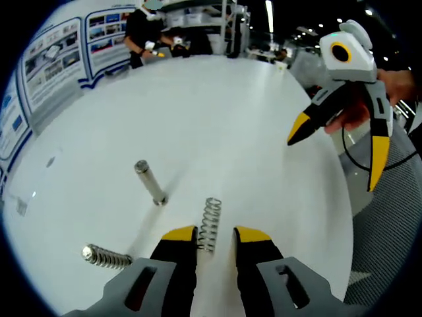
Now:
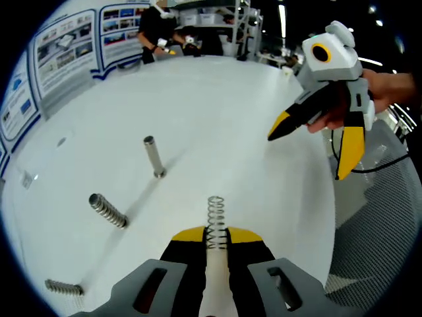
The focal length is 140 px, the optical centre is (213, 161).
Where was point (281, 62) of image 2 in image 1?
[271, 57]
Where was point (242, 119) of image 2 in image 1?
[246, 122]
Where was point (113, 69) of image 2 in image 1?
[102, 76]
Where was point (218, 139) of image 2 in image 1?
[223, 148]
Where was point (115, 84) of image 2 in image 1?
[104, 94]
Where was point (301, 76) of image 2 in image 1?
[293, 69]
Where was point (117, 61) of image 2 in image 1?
[105, 68]
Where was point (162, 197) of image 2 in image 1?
[167, 229]
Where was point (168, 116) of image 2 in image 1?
[162, 126]
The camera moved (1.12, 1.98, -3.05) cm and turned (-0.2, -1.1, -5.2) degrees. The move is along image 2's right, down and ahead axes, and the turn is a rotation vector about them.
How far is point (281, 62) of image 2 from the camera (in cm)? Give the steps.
Match in image 1: (271, 57)
Lens distortion: too large to triangulate
Depth ≈ 367.7 cm
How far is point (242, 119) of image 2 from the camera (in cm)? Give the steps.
Match in image 1: (246, 122)
Lens distortion: small
With the camera's turn undone = (246, 122) rotated by (0.2, 1.1, 5.2) degrees = (252, 125)
Parallax in x = 252 - 242 = 10 px
Pixels from centre = 252 - 213 = 39 px
Depth = (focal length · move right - pixels from centre · move ahead) / parallax = (140 · 1.12 - 39 · (-3.05)) / 10 = (156.8 - (-118.95)) / 10 = 275.75 / 10 = 27.6 cm
